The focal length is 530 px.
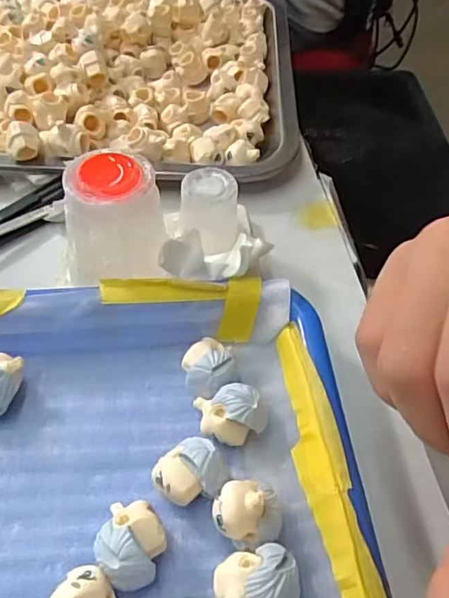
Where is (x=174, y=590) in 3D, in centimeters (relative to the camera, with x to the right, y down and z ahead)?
(-1.8, 10.4, 18.9)

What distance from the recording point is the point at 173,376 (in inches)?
9.63

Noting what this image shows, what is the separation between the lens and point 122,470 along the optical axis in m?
0.21

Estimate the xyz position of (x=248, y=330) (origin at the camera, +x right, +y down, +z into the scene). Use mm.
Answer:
(11, 15, 251)

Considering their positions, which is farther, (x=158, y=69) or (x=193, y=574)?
(x=158, y=69)

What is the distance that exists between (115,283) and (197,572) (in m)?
0.12

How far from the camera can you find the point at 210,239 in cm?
27.5

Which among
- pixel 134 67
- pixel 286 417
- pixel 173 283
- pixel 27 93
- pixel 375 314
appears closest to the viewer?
pixel 375 314

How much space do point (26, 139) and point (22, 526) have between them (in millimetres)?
213

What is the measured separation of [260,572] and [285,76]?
325 millimetres

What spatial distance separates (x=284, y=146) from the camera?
0.33 m

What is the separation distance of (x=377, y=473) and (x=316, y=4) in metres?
0.93

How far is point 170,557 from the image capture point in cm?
19.6

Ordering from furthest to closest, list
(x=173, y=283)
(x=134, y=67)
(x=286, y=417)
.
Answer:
1. (x=134, y=67)
2. (x=173, y=283)
3. (x=286, y=417)

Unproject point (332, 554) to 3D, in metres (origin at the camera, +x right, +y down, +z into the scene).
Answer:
(0.036, 0.085, 0.178)

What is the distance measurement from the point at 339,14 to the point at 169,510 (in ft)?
3.30

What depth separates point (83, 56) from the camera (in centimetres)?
35.5

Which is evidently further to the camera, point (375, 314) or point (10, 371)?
point (10, 371)

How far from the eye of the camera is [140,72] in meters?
0.40

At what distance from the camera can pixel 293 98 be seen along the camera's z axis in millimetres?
368

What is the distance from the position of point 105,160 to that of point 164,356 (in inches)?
3.67

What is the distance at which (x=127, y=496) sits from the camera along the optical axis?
20.9 cm

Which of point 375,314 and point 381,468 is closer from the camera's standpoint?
point 375,314
